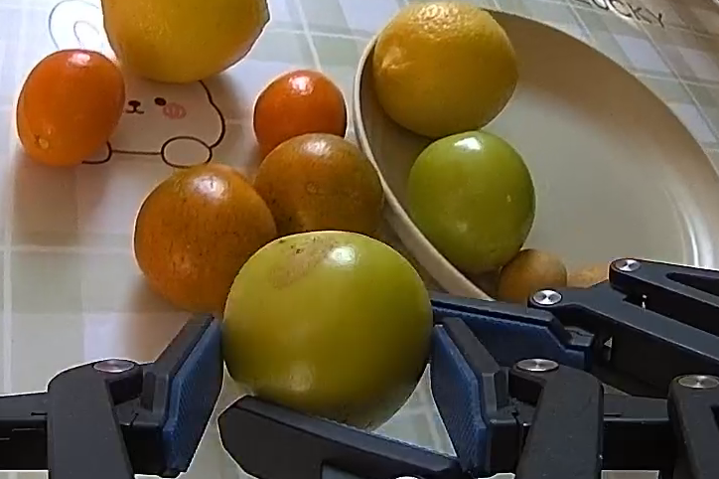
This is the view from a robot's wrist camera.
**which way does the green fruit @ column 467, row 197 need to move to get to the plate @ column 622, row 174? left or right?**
right

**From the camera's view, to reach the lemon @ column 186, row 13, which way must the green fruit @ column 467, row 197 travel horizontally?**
left

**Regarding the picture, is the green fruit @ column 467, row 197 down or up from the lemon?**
down

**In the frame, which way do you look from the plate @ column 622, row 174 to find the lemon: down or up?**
up

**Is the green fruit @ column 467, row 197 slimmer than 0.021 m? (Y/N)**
N

